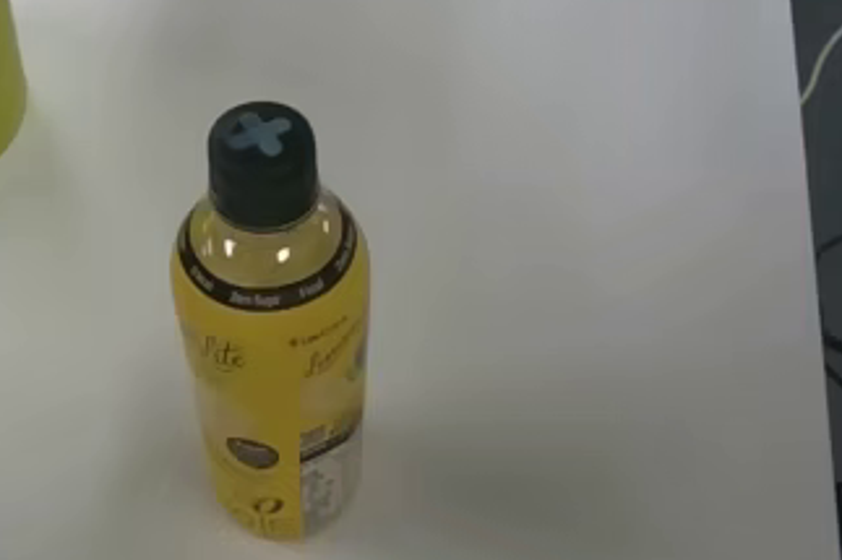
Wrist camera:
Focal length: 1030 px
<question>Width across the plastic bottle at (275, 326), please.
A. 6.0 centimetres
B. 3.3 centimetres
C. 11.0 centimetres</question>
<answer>A</answer>
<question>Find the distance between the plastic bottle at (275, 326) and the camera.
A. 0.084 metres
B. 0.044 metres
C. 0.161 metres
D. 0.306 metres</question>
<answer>D</answer>
